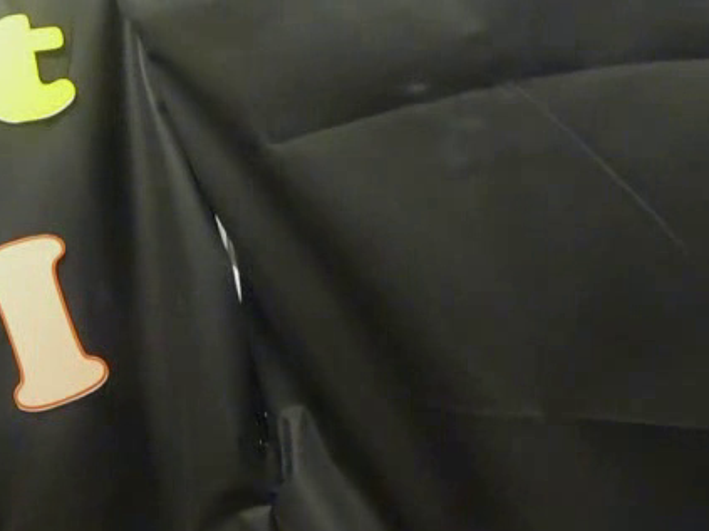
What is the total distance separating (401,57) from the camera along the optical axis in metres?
0.537

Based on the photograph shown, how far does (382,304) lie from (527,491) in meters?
0.273

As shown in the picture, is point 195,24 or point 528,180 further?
point 195,24

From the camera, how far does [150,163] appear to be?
2.700 ft

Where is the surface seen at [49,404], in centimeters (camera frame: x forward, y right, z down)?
(68.0, -45.5, 23.3)

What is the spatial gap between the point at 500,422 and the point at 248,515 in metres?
0.497

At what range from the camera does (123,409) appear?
759mm

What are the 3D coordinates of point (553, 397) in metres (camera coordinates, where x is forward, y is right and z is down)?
(0.468, 0.196, 0.124)

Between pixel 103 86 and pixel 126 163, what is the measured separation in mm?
179

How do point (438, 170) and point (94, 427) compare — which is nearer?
point (438, 170)

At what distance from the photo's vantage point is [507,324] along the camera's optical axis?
0.498m

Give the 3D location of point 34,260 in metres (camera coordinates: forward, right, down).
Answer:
(0.706, -0.478, -0.024)

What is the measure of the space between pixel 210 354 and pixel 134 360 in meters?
0.131

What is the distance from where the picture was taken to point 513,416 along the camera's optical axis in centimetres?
49.5

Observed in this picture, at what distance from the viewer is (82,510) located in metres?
0.680

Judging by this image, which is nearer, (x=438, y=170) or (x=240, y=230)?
(x=438, y=170)

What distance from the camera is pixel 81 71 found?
80.7 cm

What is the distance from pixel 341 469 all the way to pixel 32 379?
0.496 meters

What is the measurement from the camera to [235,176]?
28.72 inches

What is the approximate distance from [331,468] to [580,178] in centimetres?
57.0

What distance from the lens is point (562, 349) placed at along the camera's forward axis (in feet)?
1.522
